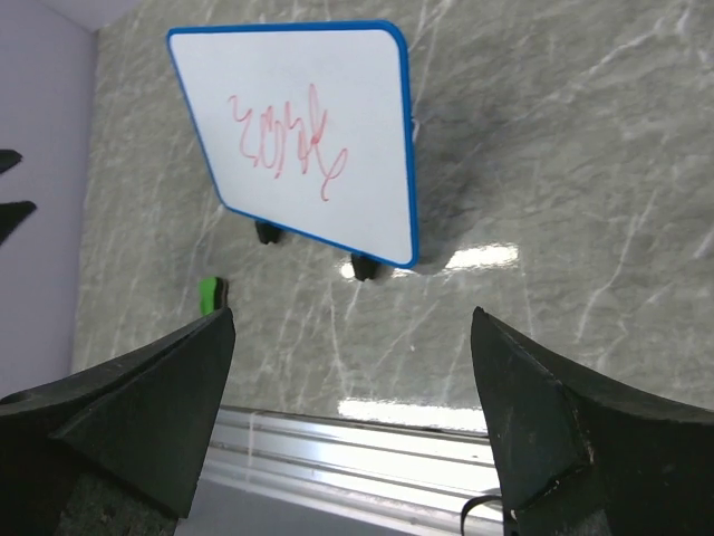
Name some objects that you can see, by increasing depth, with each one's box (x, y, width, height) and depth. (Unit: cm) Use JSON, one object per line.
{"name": "small whiteboard", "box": [167, 21, 251, 246], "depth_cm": 39.9}
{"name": "green and black eraser", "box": [199, 277, 30, 39], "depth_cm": 56.5}

